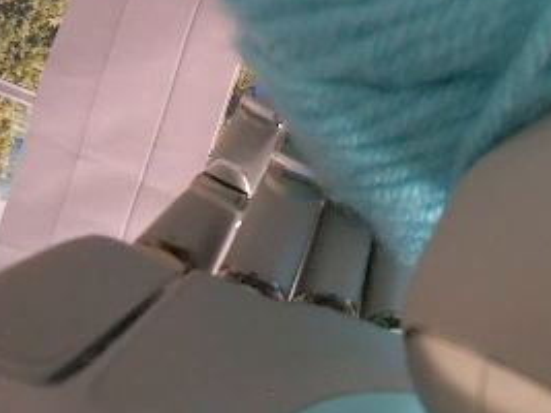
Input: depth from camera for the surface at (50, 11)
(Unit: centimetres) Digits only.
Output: 45.8
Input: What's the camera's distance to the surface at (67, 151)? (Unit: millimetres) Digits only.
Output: 468
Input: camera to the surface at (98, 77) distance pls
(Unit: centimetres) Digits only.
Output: 45.8
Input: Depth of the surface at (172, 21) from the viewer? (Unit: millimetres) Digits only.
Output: 447
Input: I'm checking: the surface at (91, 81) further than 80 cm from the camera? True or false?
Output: False
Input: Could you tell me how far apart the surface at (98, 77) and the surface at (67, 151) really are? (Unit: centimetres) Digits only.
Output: 6.8
